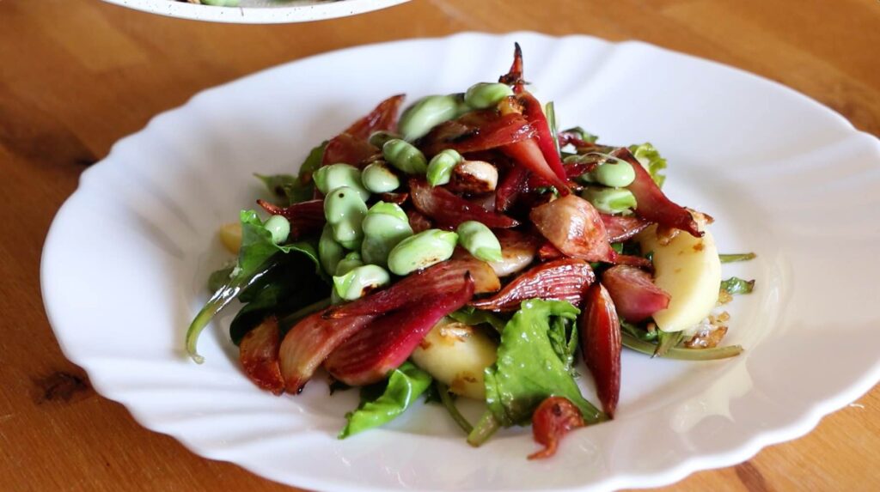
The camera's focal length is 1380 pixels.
Could you estimate how far the pale green fava bean @ (422, 252) is from the camera, in cm?
43.5 cm.
What's the depth to the salad mound @ (472, 264), in cm?
44.3 cm.
What's the z-distance of the potato slice @ (685, 276) from the camera, in cm?
46.0 cm.
In this picture, how far from the camera is the spot at pixel (58, 388), in cm?
46.5 cm.
